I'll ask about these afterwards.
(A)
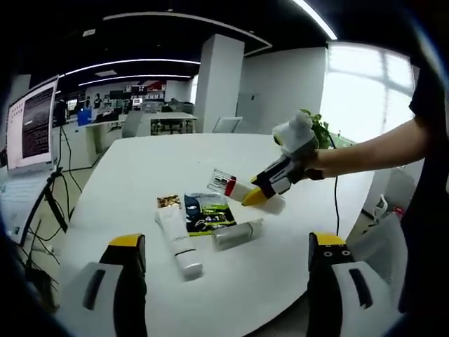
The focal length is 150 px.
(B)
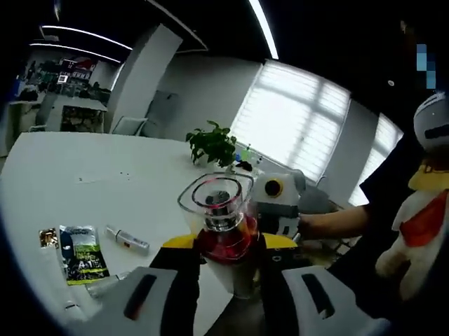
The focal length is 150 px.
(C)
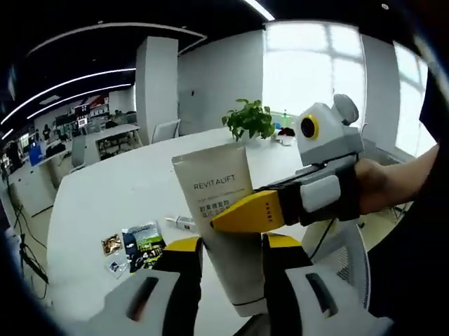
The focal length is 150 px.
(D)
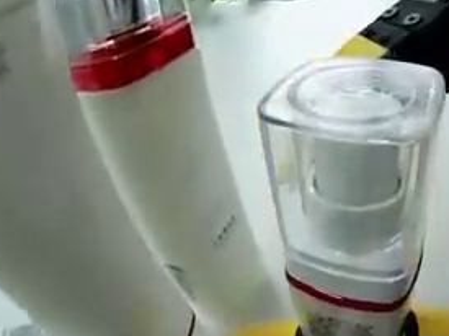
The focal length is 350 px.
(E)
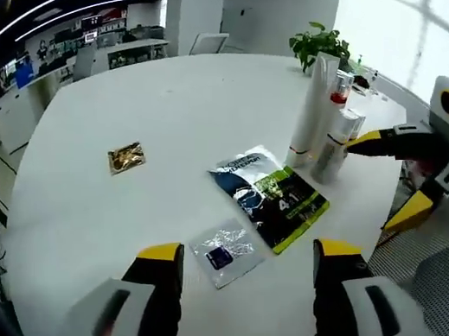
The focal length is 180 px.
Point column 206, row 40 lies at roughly 3 feet from the camera.
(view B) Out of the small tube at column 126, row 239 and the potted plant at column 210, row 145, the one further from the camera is the potted plant.
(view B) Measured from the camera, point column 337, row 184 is 6 feet away.
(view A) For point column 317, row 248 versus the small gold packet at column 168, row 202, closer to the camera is point column 317, row 248.
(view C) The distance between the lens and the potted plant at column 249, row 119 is 3 feet.
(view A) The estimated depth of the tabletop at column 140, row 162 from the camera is 2 feet.
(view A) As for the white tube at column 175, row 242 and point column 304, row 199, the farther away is point column 304, row 199.
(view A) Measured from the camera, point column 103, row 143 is 7 feet away.
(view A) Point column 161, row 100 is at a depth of 18 feet.
